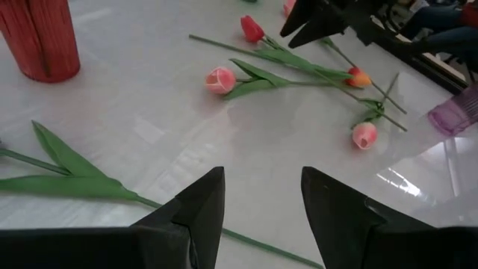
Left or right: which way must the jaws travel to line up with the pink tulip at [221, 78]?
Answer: Left
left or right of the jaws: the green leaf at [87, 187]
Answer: Left
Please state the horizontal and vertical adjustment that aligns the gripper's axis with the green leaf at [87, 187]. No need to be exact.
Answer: 14 centimetres to the left, 5 centimetres down
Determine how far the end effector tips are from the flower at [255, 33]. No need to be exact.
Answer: About 35 centimetres
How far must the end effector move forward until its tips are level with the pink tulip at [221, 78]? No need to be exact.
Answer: About 19 centimetres
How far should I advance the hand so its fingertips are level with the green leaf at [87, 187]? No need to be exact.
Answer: About 7 centimetres
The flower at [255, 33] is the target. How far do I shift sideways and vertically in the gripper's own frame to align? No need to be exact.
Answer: 1 centimetre to the right, 8 centimetres up
